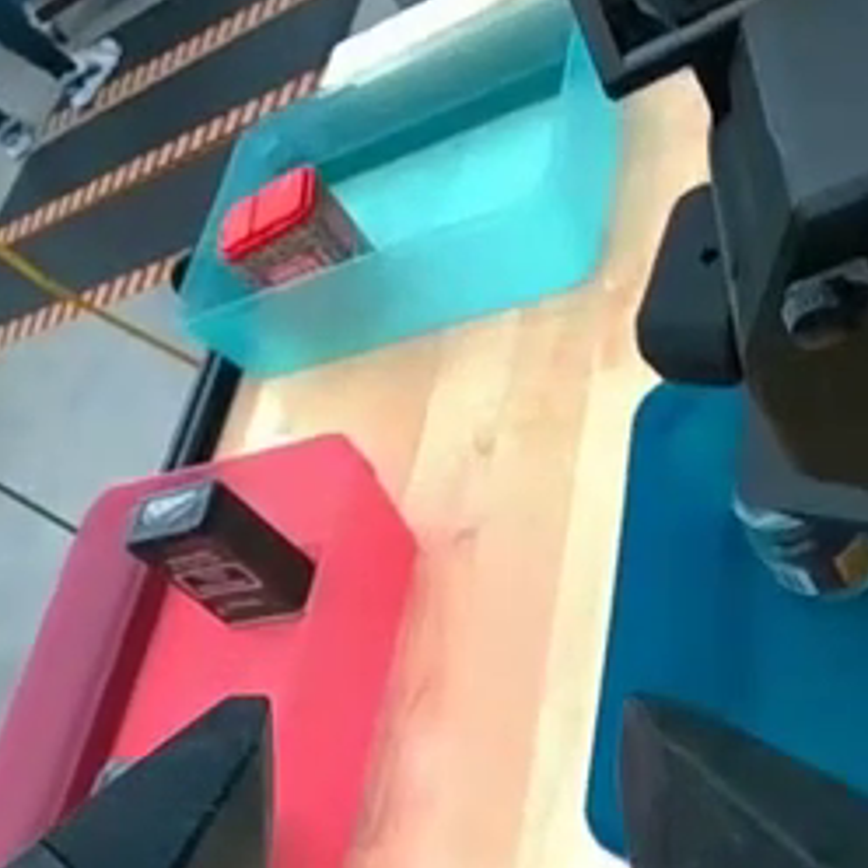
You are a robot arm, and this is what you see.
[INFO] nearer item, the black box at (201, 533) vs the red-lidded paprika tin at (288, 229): the black box
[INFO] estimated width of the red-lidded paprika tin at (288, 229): 70 mm
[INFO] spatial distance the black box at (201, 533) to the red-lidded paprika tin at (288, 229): 208 mm
